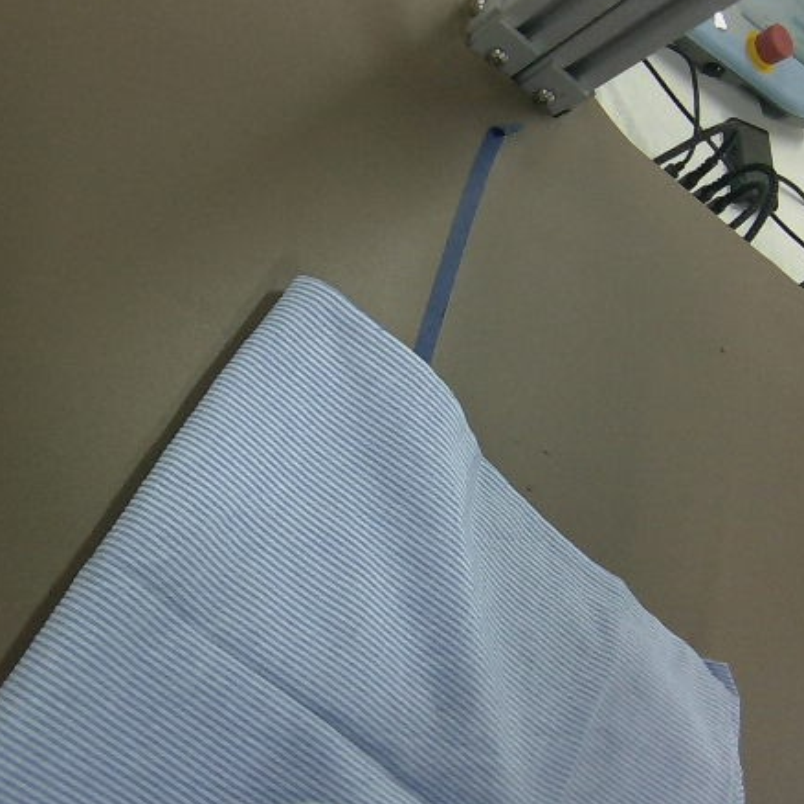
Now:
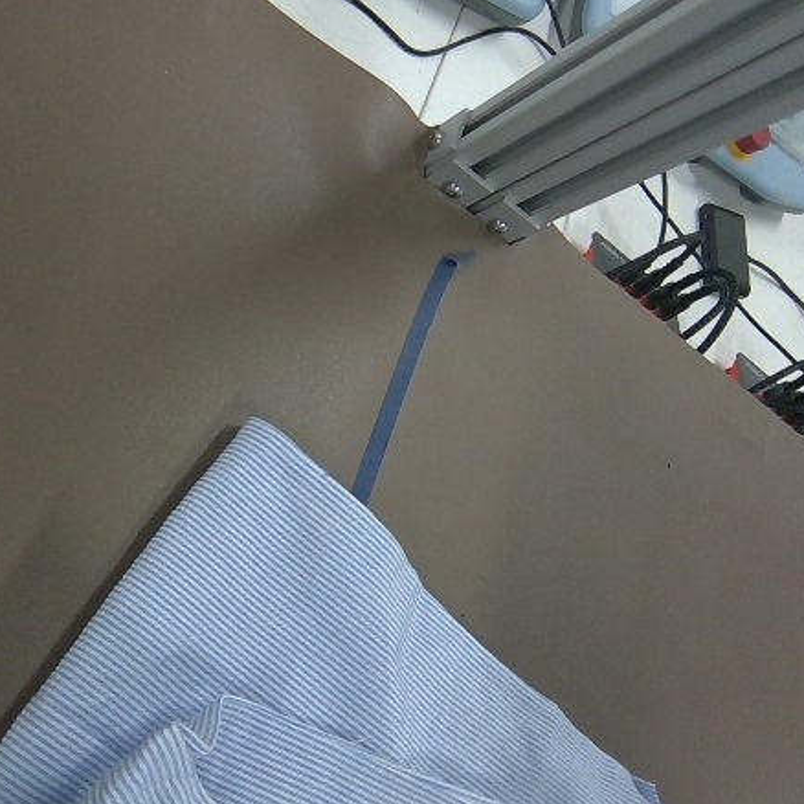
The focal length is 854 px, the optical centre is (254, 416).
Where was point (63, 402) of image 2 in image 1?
[107, 252]
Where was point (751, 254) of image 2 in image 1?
[778, 170]
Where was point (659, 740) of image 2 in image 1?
[728, 629]
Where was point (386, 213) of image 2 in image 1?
[427, 80]
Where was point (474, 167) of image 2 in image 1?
[521, 28]
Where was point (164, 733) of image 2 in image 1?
[227, 596]
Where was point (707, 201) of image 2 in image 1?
[731, 115]
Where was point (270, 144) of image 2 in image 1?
[307, 2]
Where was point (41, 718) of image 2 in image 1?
[102, 576]
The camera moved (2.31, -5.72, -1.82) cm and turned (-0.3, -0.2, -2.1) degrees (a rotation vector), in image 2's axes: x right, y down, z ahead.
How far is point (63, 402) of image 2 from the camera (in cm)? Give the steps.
Same point in image 1: (107, 252)
Lens distortion: small
Without the rotation = (107, 252) rotated by (0.3, 0.2, 2.1) degrees = (116, 242)
Parallax in y = 242 − 402 = -160 px
Pixels from centre = 242 − 416 = -174 px
Depth = (focal length × move down − pixels from centre × move ahead) ÷ parallax = (854 × (-5.72) − (-174) × (-1.82)) ÷ (-160) = (-4884.88 − 316.68) ÷ (-160) = -5201.56 ÷ (-160) = 32.5 cm
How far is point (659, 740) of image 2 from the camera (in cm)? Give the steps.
Same point in image 1: (728, 629)
Lens distortion: small
Without the rotation = (728, 629) rotated by (0.3, 0.2, 2.1) degrees = (723, 642)
Parallax in y = 642 − 740 = -98 px
Pixels from centre = 642 − 416 = 226 px
Depth = (focal length × move down − pixels from centre × move ahead) ÷ parallax = (854 × (-5.72) − 226 × (-1.82)) ÷ (-98) = (-4884.88 − (-411.32)) ÷ (-98) = -4473.56 ÷ (-98) = 45.6 cm
